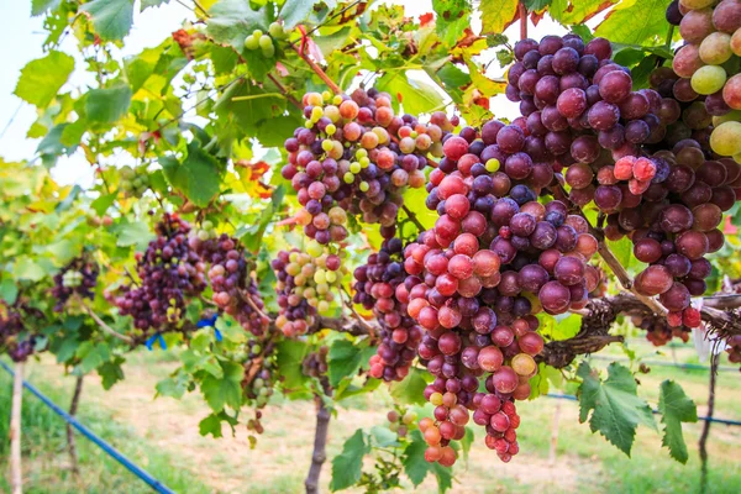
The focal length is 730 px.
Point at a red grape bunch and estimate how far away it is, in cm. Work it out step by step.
Pixel: (357, 161)
Opposite edges: (297, 215), (441, 113)
Size in pixels = sqrt((441 - 297)^2 + (215 - 113)^2) = 176 px
Physical size ≈ 16.7 cm
Distance from the camera = focal length * physical size / size in pixels = 730 * 16.7 / 176 = 69.3 cm
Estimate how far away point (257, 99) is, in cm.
82.7
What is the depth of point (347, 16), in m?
0.802
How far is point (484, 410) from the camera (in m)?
0.482
